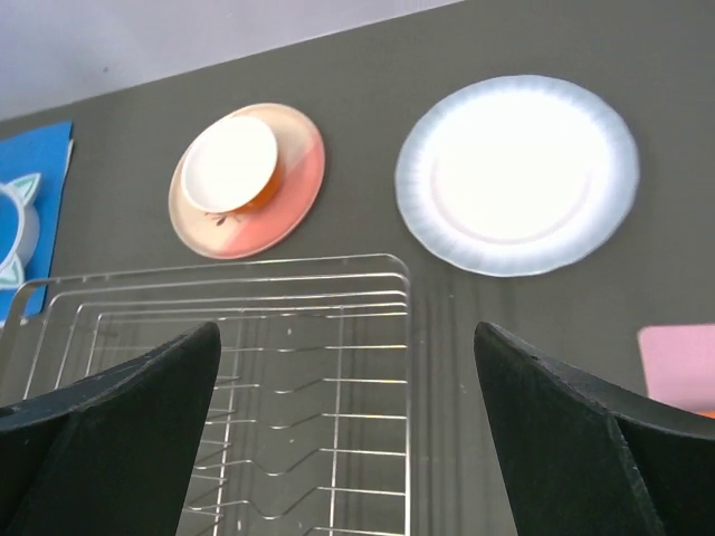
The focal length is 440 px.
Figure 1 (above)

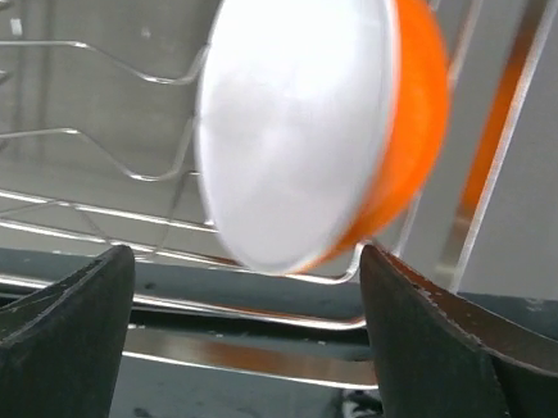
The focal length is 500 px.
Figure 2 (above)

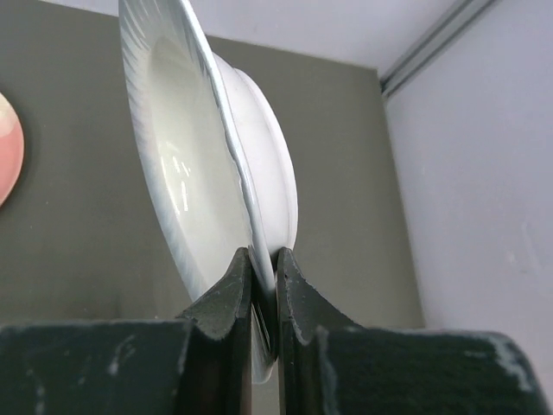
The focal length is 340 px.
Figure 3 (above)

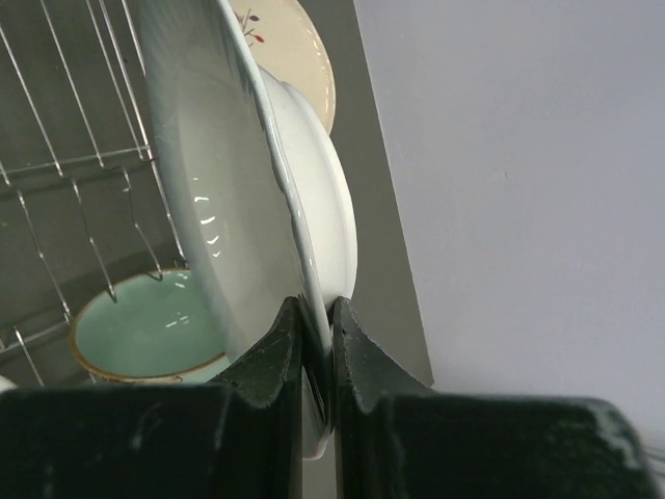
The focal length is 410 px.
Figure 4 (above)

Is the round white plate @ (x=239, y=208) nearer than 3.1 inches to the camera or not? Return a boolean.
False
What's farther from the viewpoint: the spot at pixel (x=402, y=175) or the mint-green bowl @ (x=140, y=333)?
spot at pixel (x=402, y=175)
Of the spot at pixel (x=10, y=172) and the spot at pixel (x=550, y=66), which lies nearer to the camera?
spot at pixel (x=10, y=172)
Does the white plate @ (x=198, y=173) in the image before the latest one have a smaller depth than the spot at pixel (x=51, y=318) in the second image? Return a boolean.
False
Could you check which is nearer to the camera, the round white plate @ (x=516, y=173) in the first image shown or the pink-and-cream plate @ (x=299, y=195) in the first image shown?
round white plate
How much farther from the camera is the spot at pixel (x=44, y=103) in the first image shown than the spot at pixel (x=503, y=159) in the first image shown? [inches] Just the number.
11.5
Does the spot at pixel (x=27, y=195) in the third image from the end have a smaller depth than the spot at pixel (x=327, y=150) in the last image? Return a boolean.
False
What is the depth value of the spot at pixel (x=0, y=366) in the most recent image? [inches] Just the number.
11.1
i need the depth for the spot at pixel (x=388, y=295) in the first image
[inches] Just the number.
17.1
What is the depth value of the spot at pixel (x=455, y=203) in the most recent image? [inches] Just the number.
23.9
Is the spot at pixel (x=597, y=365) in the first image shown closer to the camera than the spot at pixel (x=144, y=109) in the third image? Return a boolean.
False
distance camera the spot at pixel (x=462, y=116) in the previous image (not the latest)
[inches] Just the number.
17.9
